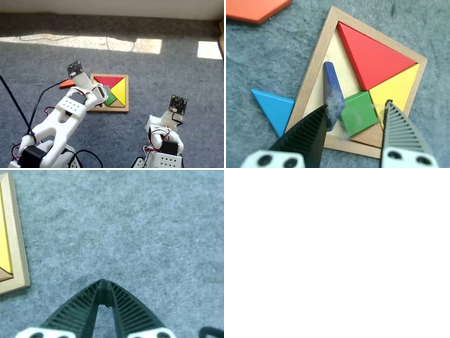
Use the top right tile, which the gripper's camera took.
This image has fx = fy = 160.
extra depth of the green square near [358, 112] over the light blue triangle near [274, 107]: 2.6 centimeters
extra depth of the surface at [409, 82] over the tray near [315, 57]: 3.9 centimeters
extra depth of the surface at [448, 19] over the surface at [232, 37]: 8.9 centimeters
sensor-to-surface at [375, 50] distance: 16.1 centimeters
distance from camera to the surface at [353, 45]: 15.2 centimeters
